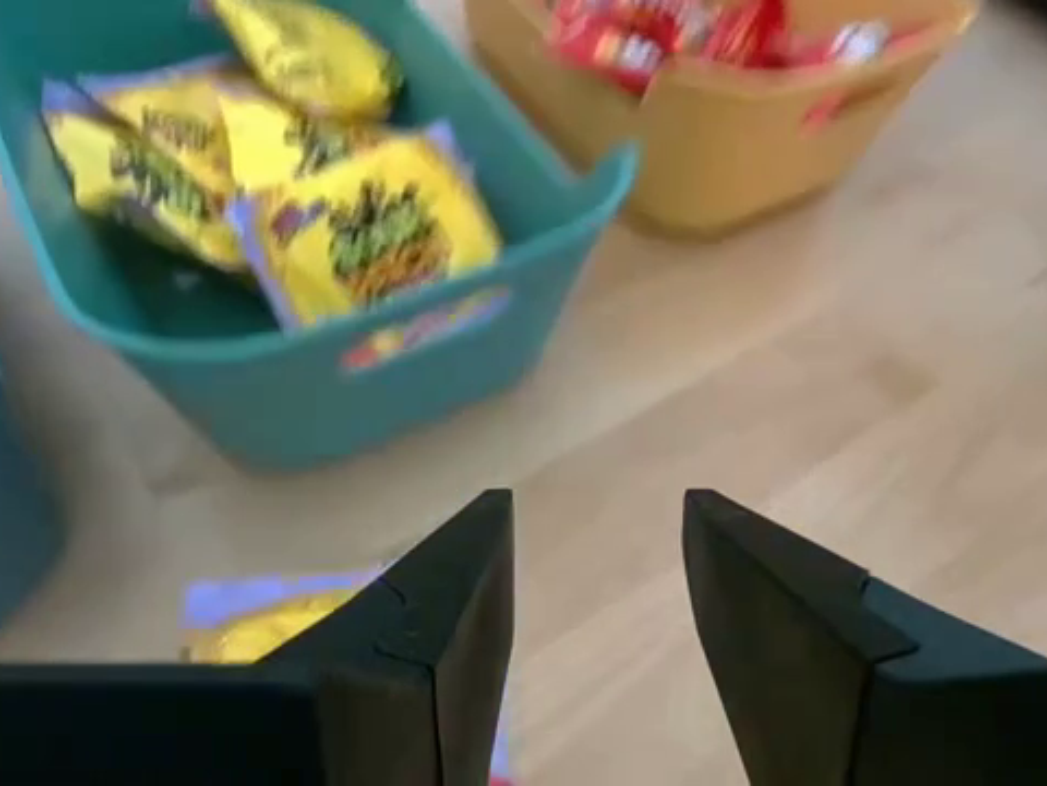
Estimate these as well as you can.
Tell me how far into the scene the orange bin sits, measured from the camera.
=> Its depth is about 0.235 m.
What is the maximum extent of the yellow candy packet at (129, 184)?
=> around 0.074 m
